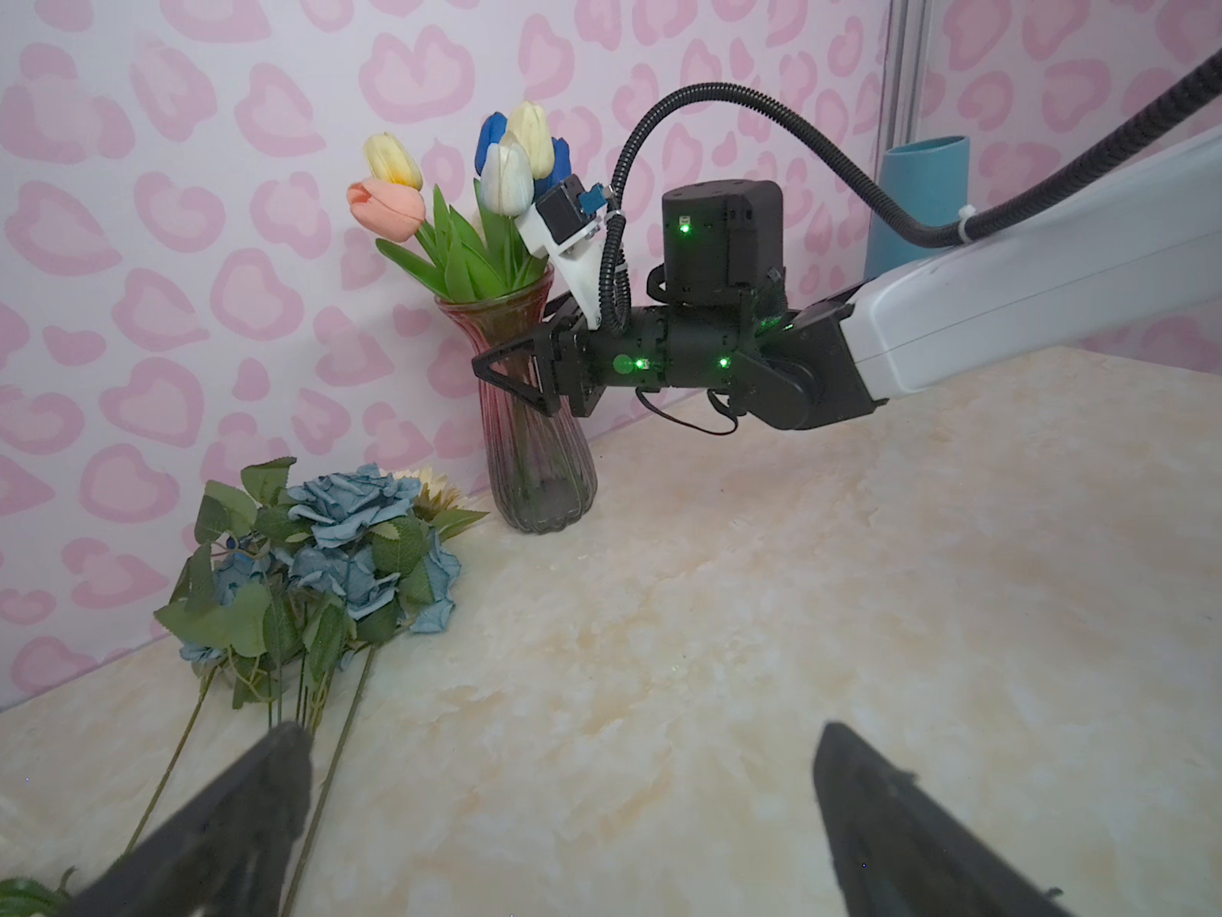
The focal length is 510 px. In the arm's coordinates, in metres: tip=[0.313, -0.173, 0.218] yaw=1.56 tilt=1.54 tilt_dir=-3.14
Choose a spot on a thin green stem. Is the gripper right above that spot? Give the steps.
Thin green stem: pixel (328, 775)
Where the gripper would land: below the image
Offset right in the image ≈ -0.186 m
Offset up in the image ≈ 0.139 m
Image right, in the arm's axes = (cos(yaw), sin(yaw)) = (cos(1.56), sin(1.56)) = (0.011, 1.000)
Image up, in the arm's axes = (-sin(yaw), cos(yaw)) = (-1.000, 0.011)
Move = offset right × image right + offset up × image up = -0.186 × (0.011, 1.000) + 0.139 × (-1.000, 0.011) = (-0.141, -0.184) m
New position = tip + move = (0.313, -0.173) + (-0.141, -0.184) = (0.172, -0.357) m
Distance to move = √((-0.141)² + (-0.184)²) = 0.232 m
Lined up (within 0.02 m)? 0.232 ≥ 0.02, so no
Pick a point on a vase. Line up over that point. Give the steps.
Vase: pixel (542, 469)
Where the gripper would land: below the image
Offset right in the image ≈ -0.037 m
Offset up in the image ≈ 0.355 m
Image right, in the arm's axes = (cos(yaw), sin(yaw)) = (cos(1.56), sin(1.56)) = (0.011, 1.000)
Image up, in the arm's axes = (-sin(yaw), cos(yaw)) = (-1.000, 0.011)
Move = offset right × image right + offset up × image up = -0.037 × (0.011, 1.000) + 0.355 × (-1.000, 0.011) = (-0.355, -0.033) m
New position = tip + move = (0.313, -0.173) + (-0.355, -0.033) = (-0.042, -0.206) m
Distance to move = √((-0.355)² + (-0.033)²) = 0.357 m
Lined up before the move (within 0.02 m)? 0.357 ≥ 0.02, so no
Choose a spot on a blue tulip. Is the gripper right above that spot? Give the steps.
Blue tulip: pixel (557, 176)
Where the gripper would land: below the image
Offset right in the image ≈ 0.019 m
Offset up in the image ≈ 0.364 m
Image right, in the arm's axes = (cos(yaw), sin(yaw)) = (cos(1.56), sin(1.56)) = (0.011, 1.000)
Image up, in the arm's axes = (-sin(yaw), cos(yaw)) = (-1.000, 0.011)
Move = offset right × image right + offset up × image up = 0.019 × (0.011, 1.000) + 0.364 × (-1.000, 0.011) = (-0.364, 0.023) m
New position = tip + move = (0.313, -0.173) + (-0.364, 0.023) = (-0.051, -0.150) m
Distance to move = √((-0.364)² + 0.023²) = 0.365 m
Lined up (within 0.02 m)? 0.365 ≥ 0.02, so no
